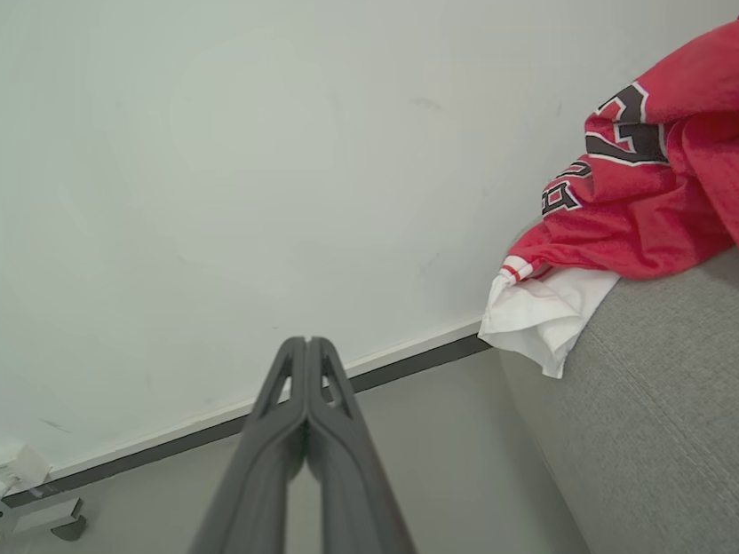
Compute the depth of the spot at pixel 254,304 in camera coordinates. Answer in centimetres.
72.1 centimetres

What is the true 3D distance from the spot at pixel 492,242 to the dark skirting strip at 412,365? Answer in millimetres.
255 millimetres

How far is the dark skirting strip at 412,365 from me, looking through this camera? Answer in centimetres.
80.0 centimetres

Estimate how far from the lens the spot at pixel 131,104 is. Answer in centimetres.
57.0 centimetres

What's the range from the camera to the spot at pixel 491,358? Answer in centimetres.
77.4 centimetres

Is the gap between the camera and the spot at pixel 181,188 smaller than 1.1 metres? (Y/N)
Y

